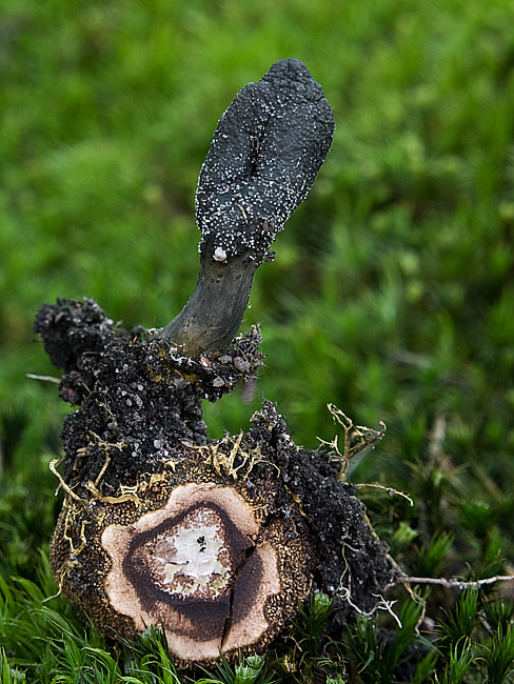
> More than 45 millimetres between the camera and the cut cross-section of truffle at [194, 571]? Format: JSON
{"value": true}
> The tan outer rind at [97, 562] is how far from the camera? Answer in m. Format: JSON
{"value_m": 0.097}
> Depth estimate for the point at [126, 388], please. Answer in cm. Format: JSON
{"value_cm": 10.0}
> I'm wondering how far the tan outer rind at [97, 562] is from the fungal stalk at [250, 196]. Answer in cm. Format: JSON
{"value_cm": 3.8}
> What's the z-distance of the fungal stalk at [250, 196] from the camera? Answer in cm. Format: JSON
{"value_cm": 9.7}
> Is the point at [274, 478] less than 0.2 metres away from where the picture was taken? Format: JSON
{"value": true}
